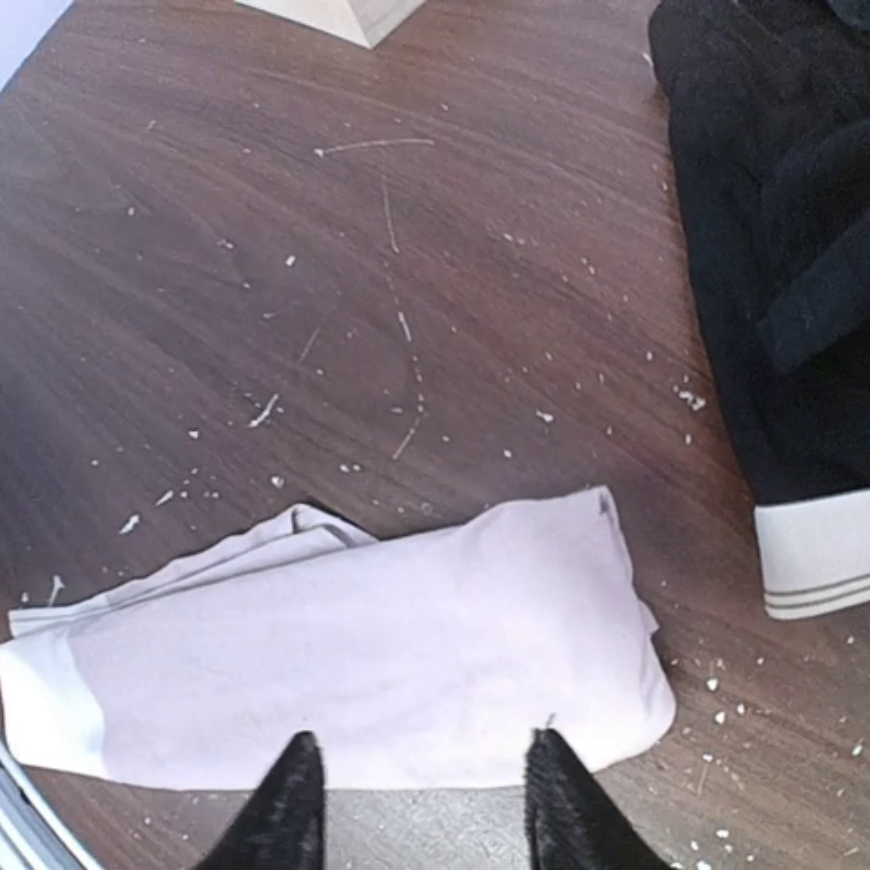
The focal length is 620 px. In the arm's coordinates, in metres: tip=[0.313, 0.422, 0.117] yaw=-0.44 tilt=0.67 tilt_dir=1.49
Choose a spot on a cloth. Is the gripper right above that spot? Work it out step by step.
Cloth: pixel (421, 651)
Where the gripper would land: (507, 666)
Gap right in the picture ≈ -0.030 m
Gap up in the picture ≈ 0.005 m
Picture right, in the arm's axes = (cos(yaw), sin(yaw)) = (cos(-0.44), sin(-0.44)) = (0.905, -0.426)
Picture up, in the arm's axes = (-sin(yaw), cos(yaw)) = (0.426, 0.905)
Move = gap right × picture right + gap up × picture up = -0.030 × (0.905, -0.426) + 0.005 × (0.426, 0.905) = (-0.025, 0.017) m
New position = tip + move = (0.313, 0.422) + (-0.025, 0.017) = (0.288, 0.439) m
Distance to move = √((-0.025)² + 0.017²) = 0.030 m
Lined up (within 0.02 m)? 0.030 ≥ 0.02, so no
